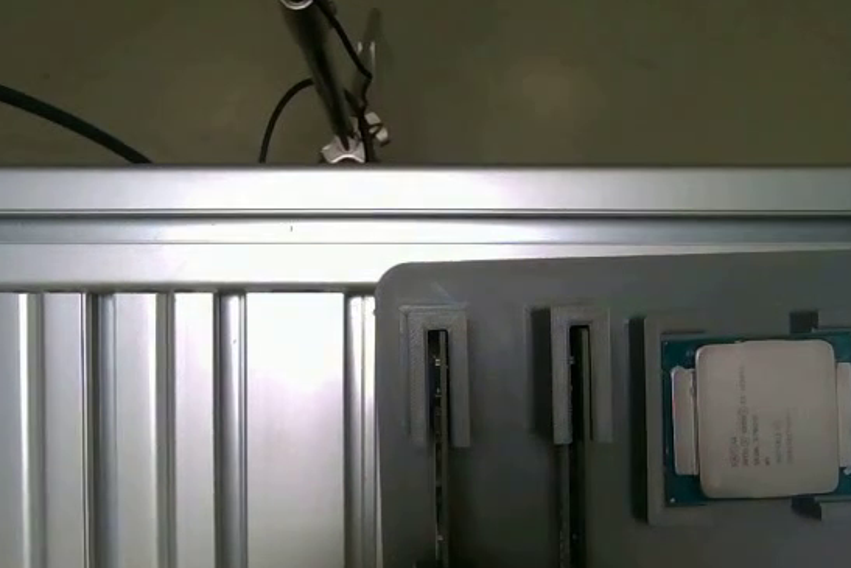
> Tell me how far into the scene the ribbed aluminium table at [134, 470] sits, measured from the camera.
18.6 cm
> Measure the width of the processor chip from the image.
3.9 cm
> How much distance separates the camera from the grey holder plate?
17.5 cm
